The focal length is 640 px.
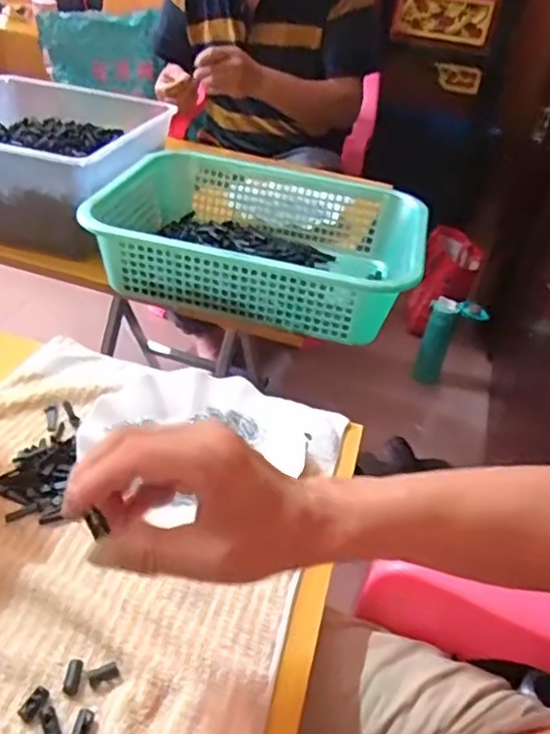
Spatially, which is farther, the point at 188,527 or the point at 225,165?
the point at 225,165

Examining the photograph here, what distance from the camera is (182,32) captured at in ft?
4.67

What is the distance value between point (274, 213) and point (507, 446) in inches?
33.17

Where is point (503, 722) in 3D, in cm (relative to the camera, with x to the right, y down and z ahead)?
(15.6, 24.3, 44.3)

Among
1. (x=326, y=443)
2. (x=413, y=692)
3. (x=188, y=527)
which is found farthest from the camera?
(x=326, y=443)

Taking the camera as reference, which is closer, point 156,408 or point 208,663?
point 208,663

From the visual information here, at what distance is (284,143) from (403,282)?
3.035 feet

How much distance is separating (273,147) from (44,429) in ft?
3.64

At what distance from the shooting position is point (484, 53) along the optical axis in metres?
1.64

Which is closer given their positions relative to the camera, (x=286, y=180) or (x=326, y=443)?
(x=326, y=443)

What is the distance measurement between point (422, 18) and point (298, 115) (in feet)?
1.65

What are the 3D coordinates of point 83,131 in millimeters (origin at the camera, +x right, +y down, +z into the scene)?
(-287, -353, 957)

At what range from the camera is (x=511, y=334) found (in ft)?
5.05

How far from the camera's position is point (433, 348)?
156.0 centimetres

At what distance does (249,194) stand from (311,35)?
0.64 metres

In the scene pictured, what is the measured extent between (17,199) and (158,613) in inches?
22.91

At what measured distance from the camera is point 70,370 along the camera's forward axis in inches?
24.42

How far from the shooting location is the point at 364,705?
44.9 centimetres

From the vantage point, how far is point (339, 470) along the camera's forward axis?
0.56 m

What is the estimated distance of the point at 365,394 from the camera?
5.501ft

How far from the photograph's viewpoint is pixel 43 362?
25.05 inches

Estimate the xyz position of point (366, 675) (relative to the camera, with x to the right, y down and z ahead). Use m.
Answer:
(0.066, 0.224, 0.467)

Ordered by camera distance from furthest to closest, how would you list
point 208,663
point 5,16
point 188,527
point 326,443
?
point 5,16, point 326,443, point 208,663, point 188,527
